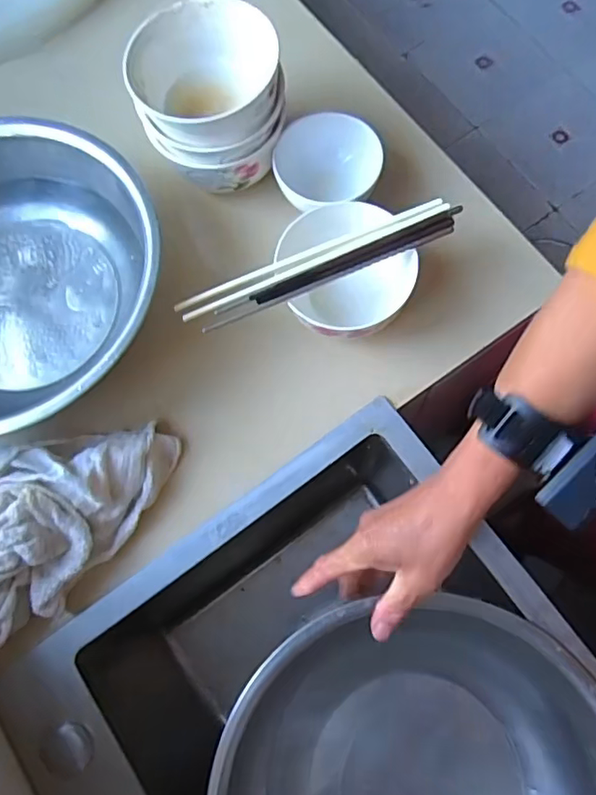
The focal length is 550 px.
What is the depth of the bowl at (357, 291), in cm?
48.1
